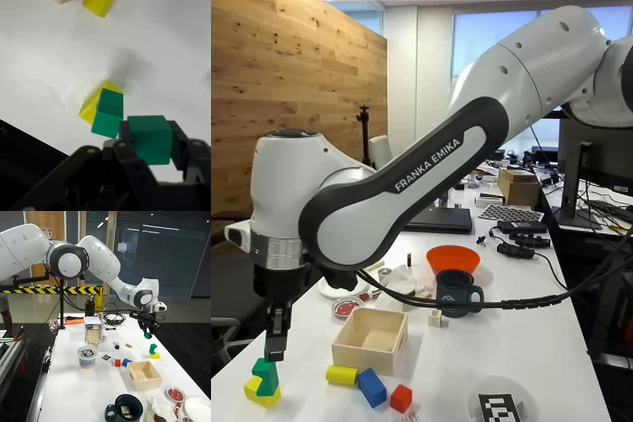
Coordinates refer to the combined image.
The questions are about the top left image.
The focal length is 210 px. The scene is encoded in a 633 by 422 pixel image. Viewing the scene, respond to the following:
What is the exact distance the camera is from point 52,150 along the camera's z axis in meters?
1.322

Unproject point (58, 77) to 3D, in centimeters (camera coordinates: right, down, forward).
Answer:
(-6.8, -4.0, 30.8)

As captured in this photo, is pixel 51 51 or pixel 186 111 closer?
pixel 51 51

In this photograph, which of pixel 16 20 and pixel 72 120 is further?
pixel 72 120

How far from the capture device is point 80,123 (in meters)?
0.343

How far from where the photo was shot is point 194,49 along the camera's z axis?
27.3 centimetres

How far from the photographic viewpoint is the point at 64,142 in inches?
14.28

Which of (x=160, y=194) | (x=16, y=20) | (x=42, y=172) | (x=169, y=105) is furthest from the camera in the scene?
(x=42, y=172)

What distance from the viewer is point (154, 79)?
0.977 feet

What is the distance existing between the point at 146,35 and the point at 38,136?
0.233 meters

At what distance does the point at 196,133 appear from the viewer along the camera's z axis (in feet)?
1.106

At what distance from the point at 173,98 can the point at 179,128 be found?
169 millimetres

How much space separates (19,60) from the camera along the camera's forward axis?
0.984 ft

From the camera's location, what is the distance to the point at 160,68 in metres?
0.289

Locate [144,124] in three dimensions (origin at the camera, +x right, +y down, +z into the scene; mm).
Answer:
(29, 14, 157)

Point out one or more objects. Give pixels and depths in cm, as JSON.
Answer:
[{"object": "yellow block", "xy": [87, 109], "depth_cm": 29.5}]

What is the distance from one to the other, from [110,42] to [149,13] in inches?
2.30

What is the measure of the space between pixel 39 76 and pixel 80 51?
2.87 inches
